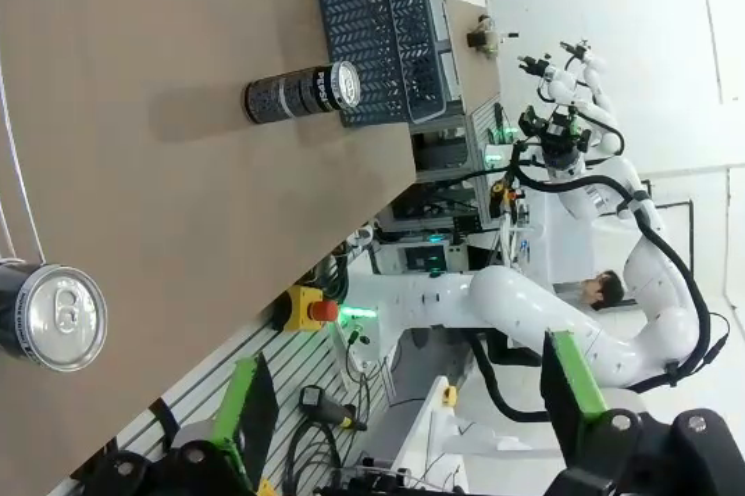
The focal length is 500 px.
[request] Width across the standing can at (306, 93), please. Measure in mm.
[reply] Looks like 53 mm.
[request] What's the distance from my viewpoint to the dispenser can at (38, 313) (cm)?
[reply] The dispenser can at (38, 313) sits about 20.1 cm away.
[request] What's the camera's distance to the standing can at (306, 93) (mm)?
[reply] Maybe 563 mm.
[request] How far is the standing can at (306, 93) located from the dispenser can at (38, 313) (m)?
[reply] Around 0.415 m, point to point.
